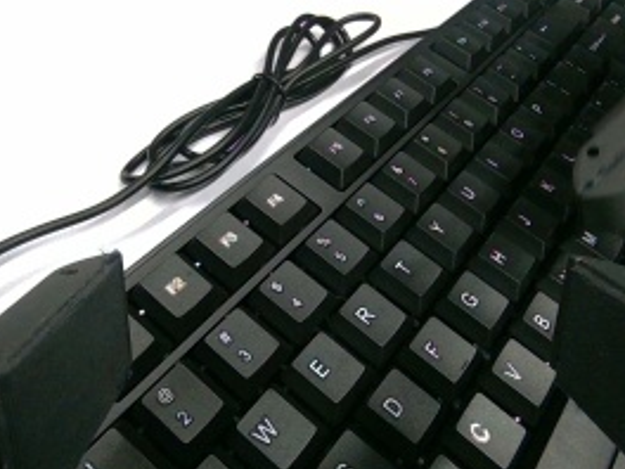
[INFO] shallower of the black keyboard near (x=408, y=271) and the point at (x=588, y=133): black keyboard near (x=408, y=271)
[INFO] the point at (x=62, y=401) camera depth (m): 0.07
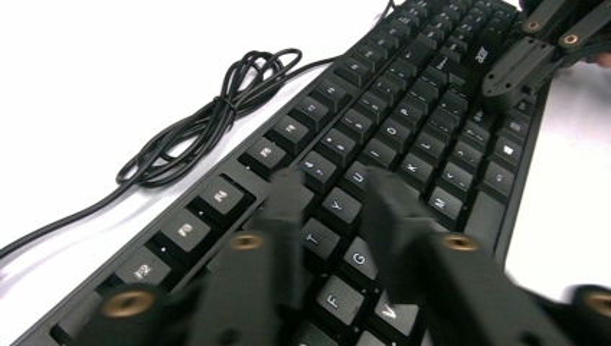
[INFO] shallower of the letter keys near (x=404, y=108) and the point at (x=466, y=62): letter keys near (x=404, y=108)
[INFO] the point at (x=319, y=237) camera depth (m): 0.12
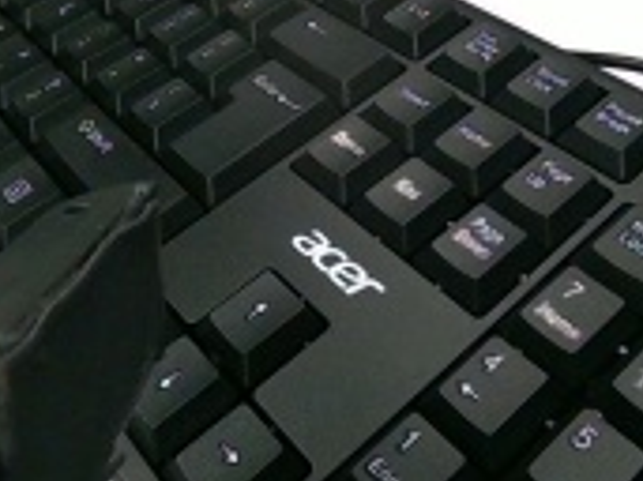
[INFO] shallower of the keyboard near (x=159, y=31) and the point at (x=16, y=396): point at (x=16, y=396)
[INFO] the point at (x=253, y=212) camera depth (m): 0.17
